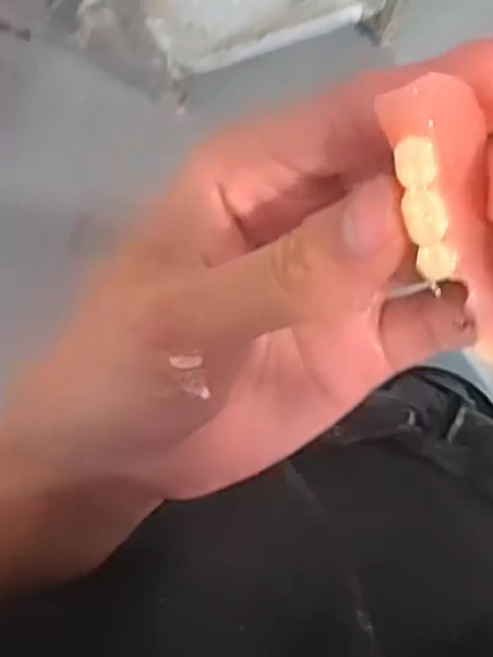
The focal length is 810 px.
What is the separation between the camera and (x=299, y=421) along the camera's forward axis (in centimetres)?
20.8

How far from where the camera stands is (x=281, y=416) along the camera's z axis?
0.207 m

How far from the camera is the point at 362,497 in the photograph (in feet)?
1.500

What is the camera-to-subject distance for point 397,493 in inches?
18.60

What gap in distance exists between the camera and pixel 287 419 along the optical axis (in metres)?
0.207

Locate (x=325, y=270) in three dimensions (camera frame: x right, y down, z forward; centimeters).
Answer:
(1.6, -1.1, 15.7)

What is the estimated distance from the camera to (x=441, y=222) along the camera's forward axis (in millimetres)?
136

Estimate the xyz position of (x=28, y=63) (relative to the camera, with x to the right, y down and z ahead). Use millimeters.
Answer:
(-369, -455, 1417)

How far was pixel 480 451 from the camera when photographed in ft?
1.866

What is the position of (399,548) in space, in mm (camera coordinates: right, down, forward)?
(81, 115, 425)

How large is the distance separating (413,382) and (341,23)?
76.0 cm

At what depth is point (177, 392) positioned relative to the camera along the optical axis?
0.570 feet

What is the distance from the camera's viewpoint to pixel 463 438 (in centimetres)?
56.9
